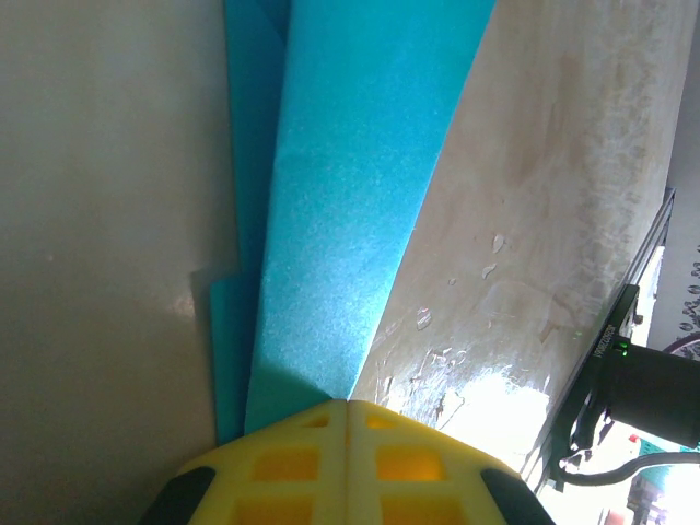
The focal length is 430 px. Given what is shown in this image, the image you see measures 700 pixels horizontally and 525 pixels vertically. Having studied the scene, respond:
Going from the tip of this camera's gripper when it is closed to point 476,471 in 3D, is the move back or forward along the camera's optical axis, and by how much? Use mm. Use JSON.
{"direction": "back", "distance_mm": 31}

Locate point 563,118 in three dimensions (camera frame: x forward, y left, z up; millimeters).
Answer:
(172, -89, 60)

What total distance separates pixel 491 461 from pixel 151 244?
6.0 cm

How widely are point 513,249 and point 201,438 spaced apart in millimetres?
128

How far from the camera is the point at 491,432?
0.599 ft

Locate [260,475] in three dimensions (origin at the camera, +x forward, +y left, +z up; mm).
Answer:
(68, 13, -33)

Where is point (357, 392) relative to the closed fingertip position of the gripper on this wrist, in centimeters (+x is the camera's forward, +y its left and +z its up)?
(0.8, -0.3, 0.5)

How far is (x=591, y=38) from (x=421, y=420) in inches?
6.71

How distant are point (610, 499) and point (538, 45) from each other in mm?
673

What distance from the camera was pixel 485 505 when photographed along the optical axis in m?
0.055

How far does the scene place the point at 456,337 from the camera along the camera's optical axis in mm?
137

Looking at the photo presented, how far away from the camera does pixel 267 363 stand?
7.4 centimetres

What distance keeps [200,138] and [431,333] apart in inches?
3.38

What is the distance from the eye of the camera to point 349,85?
6.9 centimetres

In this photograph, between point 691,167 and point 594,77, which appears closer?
point 594,77

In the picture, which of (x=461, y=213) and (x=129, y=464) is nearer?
(x=129, y=464)

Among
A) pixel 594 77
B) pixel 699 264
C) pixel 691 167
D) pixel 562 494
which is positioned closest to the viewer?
pixel 594 77

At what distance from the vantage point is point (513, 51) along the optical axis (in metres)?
0.128

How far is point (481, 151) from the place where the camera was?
0.410ft

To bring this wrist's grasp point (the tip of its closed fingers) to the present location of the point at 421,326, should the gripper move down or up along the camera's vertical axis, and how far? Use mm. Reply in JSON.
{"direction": "up", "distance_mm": 18}

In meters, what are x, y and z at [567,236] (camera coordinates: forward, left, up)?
(0.211, -0.111, 0.015)

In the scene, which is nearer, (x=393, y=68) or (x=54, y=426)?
(x=54, y=426)

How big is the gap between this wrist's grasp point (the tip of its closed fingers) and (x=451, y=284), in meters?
0.053

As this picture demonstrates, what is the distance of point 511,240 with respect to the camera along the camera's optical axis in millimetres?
155

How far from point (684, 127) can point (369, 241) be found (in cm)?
57.4

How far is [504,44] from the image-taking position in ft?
0.402

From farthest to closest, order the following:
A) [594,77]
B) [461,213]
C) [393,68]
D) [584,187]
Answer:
[584,187]
[594,77]
[461,213]
[393,68]
